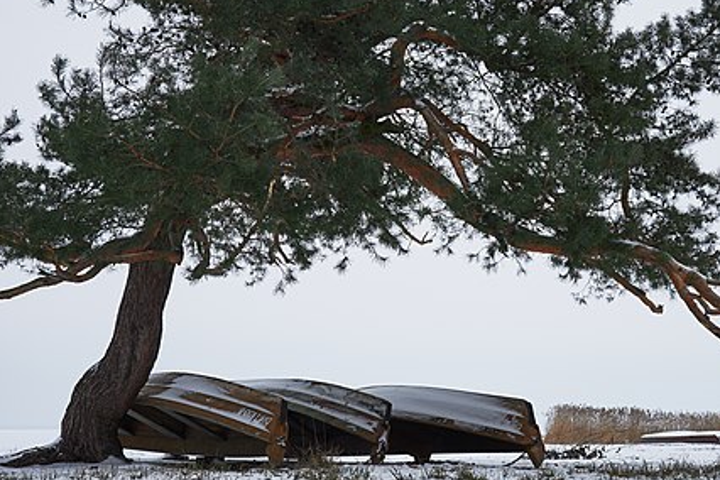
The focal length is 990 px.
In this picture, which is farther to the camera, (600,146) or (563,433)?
(563,433)

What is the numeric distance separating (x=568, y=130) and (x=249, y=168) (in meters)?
4.37

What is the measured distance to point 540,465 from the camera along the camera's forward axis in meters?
12.6

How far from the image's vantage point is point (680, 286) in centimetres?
1151

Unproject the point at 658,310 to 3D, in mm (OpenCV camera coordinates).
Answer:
(3652, 856, 11972)

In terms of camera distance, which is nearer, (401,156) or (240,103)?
(240,103)

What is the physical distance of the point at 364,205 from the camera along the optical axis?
41.2 feet

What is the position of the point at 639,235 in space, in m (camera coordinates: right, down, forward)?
(3.34, -0.05, 11.63)

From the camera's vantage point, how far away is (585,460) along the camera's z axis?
13.9m

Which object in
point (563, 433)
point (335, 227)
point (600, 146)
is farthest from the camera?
point (563, 433)

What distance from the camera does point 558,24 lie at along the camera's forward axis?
1202 cm

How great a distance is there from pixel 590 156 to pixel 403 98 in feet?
8.91

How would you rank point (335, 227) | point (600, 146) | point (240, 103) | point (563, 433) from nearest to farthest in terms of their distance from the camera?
1. point (240, 103)
2. point (600, 146)
3. point (335, 227)
4. point (563, 433)

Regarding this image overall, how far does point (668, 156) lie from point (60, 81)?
7559mm

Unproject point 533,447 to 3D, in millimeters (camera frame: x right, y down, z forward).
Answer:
(2281, 2709, 13038)

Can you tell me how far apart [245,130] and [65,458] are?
5.84 meters

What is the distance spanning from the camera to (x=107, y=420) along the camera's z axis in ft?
43.3

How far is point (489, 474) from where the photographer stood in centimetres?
1074

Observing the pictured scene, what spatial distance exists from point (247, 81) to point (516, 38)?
366cm

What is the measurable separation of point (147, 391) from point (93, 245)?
2.90 meters

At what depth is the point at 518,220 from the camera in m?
10.9

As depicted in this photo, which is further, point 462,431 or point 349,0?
point 462,431

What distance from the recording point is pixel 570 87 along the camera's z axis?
479 inches
